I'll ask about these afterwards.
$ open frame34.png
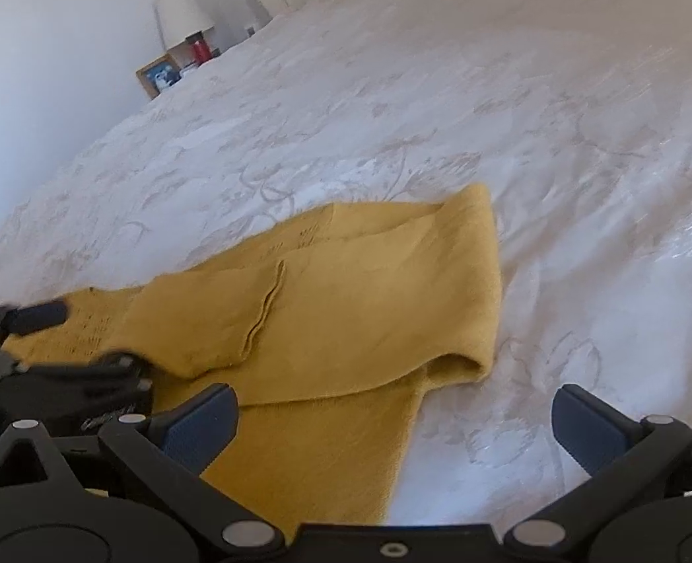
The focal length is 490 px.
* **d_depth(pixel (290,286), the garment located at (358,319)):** 4.2 cm.
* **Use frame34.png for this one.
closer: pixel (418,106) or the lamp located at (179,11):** Pixel (418,106).
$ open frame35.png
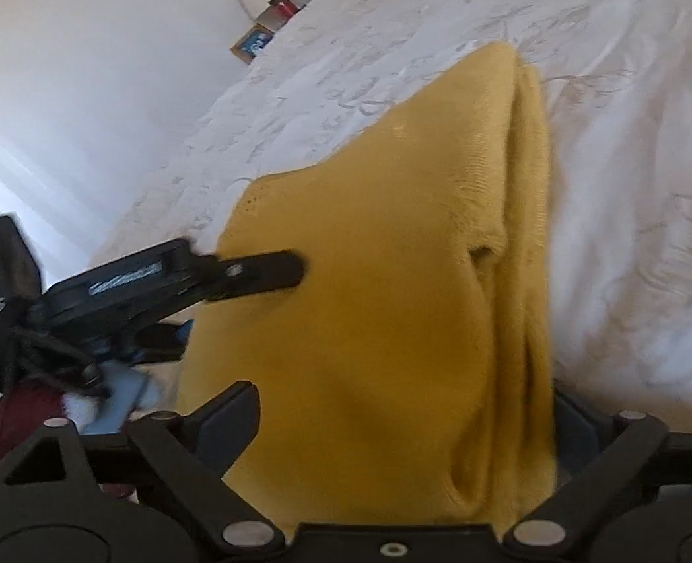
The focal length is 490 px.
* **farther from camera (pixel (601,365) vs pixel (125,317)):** Pixel (125,317).
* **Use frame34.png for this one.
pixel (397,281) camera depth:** 24.8 cm.
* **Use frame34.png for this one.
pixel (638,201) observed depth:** 22.4 cm.
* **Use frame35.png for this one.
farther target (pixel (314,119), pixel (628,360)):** Pixel (314,119).
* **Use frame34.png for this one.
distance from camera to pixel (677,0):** 40.6 cm.
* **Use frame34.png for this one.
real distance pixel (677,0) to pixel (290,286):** 54.2 cm.
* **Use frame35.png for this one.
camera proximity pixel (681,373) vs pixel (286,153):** Pixel (681,373).
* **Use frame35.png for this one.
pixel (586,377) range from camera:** 11.2 cm.
